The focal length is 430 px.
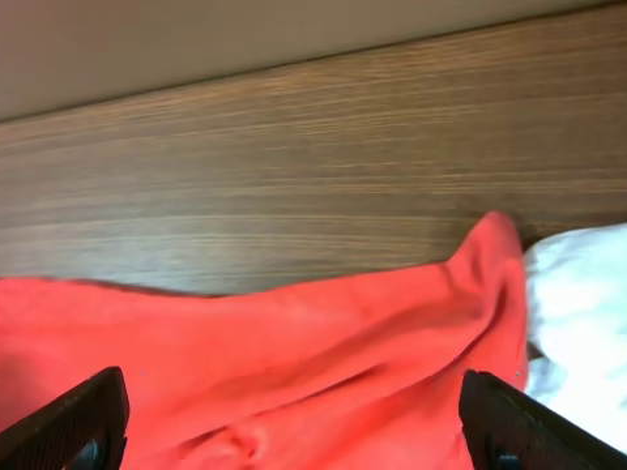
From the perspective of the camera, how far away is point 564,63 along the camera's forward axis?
252 millimetres

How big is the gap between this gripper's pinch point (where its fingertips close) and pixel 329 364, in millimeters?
170

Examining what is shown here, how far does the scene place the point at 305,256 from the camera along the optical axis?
27.6 centimetres

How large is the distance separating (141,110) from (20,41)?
8.8cm

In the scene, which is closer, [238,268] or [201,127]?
[238,268]

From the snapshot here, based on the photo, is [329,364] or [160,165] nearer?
[329,364]

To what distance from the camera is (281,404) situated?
0.863 ft

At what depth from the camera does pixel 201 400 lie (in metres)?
0.278

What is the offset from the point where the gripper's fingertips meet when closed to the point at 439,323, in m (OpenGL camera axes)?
(0.072, -0.014, -0.142)

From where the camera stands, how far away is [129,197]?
31.6 centimetres

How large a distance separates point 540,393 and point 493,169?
0.419ft

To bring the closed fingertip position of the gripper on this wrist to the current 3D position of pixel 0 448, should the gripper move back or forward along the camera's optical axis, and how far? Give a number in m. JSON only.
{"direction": "back", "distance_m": 0.037}

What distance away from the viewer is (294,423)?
0.262 metres

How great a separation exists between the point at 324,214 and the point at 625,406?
0.188 metres

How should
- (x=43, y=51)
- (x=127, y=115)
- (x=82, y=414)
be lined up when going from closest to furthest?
(x=82, y=414), (x=43, y=51), (x=127, y=115)

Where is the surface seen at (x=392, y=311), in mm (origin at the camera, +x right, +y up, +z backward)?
(47, -46, -256)

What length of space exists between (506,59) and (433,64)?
0.043m

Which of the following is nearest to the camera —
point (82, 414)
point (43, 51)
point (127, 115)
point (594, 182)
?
point (82, 414)

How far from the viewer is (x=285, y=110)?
29.3 centimetres

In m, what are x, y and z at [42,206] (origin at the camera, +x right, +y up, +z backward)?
(-0.221, 0.023, -0.337)

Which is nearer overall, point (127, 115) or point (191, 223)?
point (191, 223)

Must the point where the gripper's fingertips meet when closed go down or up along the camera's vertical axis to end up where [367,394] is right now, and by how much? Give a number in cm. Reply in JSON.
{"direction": "down", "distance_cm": 6.0}

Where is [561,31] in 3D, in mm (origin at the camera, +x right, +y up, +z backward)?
(148, 122, -255)

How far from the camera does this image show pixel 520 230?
0.246 meters

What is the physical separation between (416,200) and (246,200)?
11.3 centimetres

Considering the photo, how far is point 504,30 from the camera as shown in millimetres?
263

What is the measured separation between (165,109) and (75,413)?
28.8cm
